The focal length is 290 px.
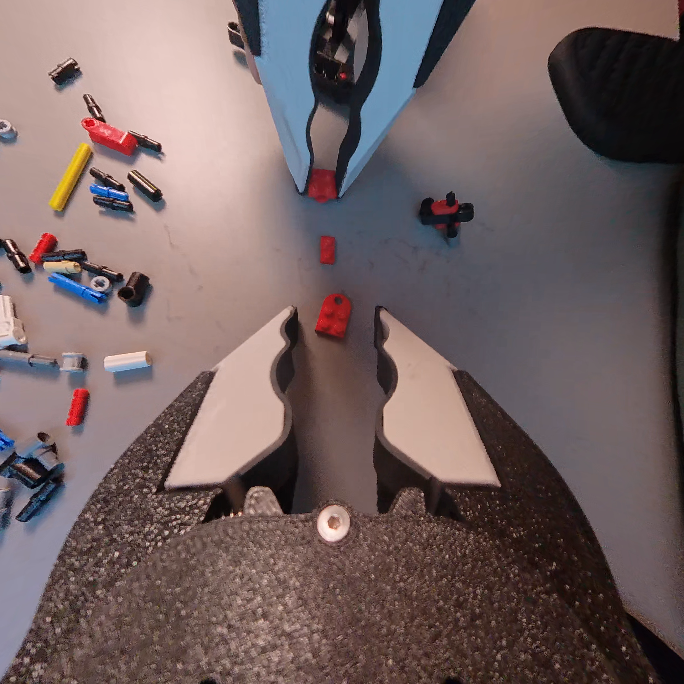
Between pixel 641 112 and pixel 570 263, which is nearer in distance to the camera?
pixel 570 263

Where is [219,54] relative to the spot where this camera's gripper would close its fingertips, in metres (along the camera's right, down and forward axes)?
(-0.078, -0.170, 0.031)

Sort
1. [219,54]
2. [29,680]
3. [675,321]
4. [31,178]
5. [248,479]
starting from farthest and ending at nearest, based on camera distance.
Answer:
1. [675,321]
2. [219,54]
3. [31,178]
4. [248,479]
5. [29,680]

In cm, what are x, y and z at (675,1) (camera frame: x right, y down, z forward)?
(38.1, -38.9, 32.8)

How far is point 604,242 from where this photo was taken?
22.0 centimetres

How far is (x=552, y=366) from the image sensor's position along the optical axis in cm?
18.4

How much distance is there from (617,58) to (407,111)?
204 millimetres

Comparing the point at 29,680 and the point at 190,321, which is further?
the point at 190,321

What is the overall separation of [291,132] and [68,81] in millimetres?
138

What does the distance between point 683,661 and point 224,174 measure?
36.2 cm

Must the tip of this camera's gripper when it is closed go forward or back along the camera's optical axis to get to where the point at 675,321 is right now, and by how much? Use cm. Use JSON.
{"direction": "forward", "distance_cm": 6.4}

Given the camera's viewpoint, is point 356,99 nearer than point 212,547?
No

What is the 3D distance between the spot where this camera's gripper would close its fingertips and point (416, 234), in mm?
80

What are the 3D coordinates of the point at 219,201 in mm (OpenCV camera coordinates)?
(-69, -79, 162)

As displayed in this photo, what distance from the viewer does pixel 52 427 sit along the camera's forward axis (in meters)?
0.12

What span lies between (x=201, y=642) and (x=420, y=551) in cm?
3.4

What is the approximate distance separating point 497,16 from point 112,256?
37.0 centimetres

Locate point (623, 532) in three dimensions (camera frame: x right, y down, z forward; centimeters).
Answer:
(16.5, 11.2, 16.8)

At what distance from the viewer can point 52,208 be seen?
0.466 feet

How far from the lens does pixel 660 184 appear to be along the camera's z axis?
0.822ft

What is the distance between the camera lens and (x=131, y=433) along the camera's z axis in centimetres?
12.8

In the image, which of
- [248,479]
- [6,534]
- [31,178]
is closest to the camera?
[248,479]

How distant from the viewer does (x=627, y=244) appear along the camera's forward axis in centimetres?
22.5

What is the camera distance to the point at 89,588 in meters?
0.05

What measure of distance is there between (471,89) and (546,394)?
0.782ft

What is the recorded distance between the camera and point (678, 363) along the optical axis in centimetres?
19.3

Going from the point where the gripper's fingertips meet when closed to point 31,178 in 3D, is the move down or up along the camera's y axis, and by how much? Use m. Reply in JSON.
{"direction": "up", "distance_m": 0.067}
